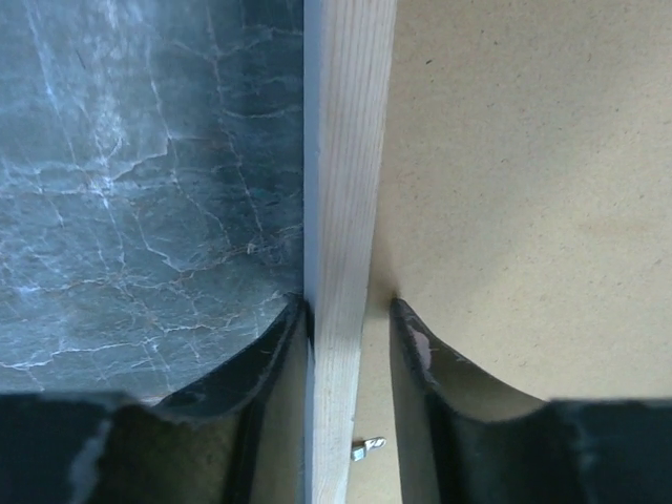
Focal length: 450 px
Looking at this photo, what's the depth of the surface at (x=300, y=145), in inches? ~4.8 inches
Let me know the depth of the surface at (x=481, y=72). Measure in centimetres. ~11.3 centimetres
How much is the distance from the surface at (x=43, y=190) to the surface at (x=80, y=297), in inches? ~1.4 inches
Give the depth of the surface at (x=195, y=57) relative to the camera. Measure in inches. ~4.1 inches
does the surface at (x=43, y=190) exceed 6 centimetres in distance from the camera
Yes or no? yes
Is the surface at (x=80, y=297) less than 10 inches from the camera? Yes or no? yes
